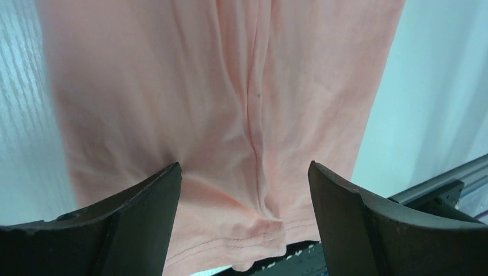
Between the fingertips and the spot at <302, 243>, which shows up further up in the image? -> the fingertips
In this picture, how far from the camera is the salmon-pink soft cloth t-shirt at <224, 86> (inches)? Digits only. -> 5.7
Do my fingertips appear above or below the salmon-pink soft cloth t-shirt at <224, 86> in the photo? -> below
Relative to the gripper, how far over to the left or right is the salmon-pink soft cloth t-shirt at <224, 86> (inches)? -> left: 0.4
